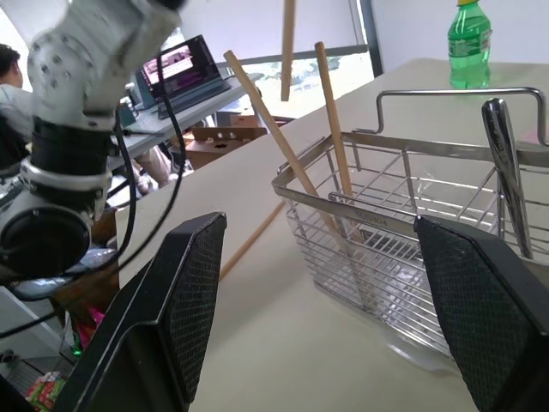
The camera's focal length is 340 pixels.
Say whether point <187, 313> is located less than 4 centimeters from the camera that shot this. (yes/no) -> No.
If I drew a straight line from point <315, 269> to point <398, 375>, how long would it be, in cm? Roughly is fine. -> 13 centimeters
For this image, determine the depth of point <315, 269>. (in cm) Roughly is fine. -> 35 centimeters from the camera.
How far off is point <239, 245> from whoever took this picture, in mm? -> Roughly 447 millimeters.
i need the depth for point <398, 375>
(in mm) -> Maybe 252 millimeters.
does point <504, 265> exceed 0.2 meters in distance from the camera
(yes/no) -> No.
